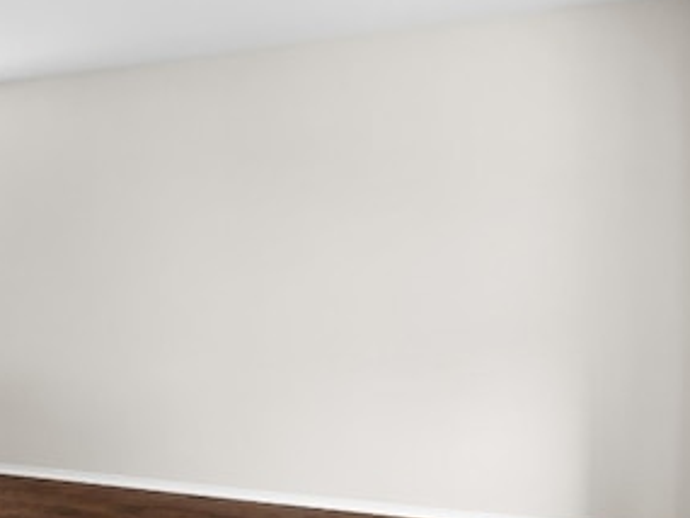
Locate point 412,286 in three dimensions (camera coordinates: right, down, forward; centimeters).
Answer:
(34, 16, 414)

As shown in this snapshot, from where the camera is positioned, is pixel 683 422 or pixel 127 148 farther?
pixel 127 148

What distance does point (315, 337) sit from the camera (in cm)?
425

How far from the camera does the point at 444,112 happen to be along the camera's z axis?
415 centimetres

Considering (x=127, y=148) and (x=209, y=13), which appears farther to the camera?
(x=127, y=148)

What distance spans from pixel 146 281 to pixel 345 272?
1.28 meters

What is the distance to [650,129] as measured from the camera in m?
3.94

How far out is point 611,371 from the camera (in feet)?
12.9

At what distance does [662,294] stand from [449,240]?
1027mm

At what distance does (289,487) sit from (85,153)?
248 centimetres

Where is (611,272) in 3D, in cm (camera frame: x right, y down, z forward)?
(128, 7, 396)

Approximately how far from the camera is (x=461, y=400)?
13.3ft

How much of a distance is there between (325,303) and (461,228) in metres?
0.84

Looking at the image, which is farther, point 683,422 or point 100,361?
point 100,361

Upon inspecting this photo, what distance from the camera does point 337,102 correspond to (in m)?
4.29

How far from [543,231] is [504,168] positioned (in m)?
0.38

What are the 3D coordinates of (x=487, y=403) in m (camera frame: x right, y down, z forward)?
(0.71, 0.76, 4.02)

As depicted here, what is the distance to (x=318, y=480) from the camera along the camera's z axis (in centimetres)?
422

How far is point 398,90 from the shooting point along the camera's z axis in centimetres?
422

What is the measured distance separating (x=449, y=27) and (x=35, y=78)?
269 cm

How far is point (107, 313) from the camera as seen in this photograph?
460 cm
